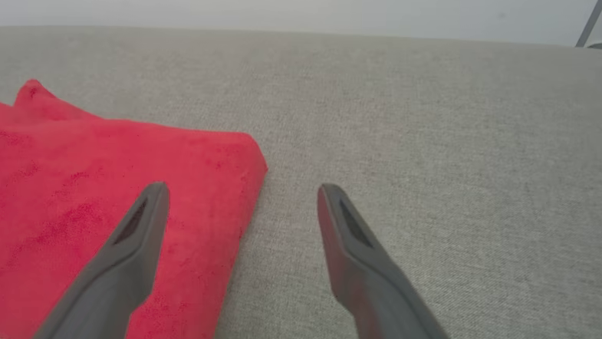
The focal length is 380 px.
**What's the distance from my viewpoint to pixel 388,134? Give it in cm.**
26.4 centimetres

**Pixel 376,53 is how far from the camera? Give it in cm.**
34.8 centimetres

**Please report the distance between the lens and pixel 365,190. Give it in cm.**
23.2 centimetres

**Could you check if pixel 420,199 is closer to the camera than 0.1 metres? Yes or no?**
no

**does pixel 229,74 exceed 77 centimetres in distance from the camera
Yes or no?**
no

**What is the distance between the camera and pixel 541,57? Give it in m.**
0.342 metres

